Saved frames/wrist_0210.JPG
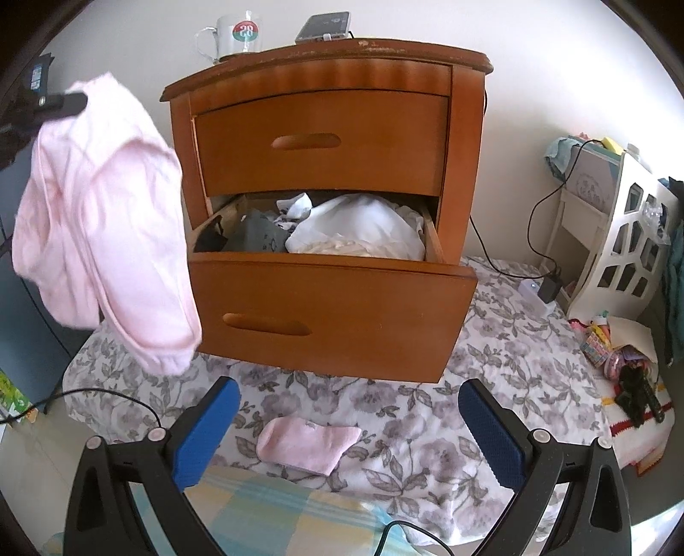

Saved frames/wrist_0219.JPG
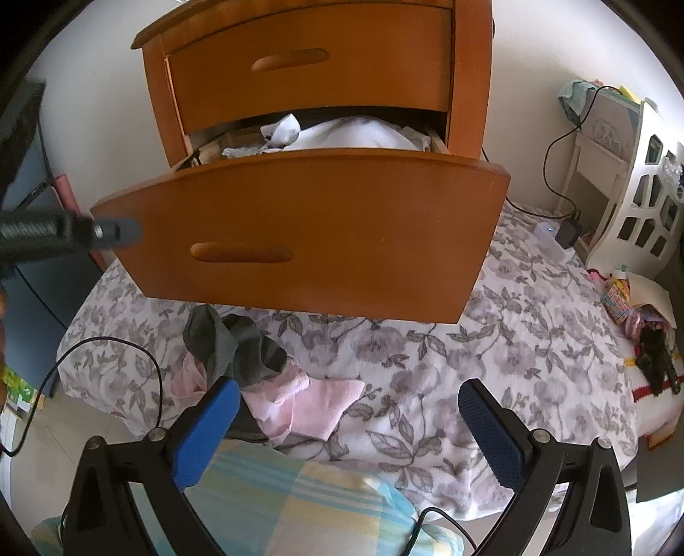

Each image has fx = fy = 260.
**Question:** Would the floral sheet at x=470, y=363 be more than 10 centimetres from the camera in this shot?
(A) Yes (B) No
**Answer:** (A)

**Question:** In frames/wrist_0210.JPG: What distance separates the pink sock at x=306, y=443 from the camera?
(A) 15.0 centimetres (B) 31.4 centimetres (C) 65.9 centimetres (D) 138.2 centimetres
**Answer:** (B)

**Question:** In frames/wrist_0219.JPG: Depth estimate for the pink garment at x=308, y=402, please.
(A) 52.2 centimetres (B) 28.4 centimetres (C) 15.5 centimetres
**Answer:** (B)

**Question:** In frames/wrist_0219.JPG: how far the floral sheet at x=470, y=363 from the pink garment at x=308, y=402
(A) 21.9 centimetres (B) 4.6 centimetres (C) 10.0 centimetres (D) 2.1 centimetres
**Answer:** (A)

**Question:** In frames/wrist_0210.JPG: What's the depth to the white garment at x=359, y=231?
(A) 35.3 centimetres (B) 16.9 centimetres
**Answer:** (A)

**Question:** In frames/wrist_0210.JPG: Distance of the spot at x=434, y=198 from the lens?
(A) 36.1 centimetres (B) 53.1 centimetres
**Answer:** (A)

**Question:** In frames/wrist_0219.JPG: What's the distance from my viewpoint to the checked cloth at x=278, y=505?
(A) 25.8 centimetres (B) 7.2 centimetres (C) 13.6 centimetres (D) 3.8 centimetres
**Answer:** (C)

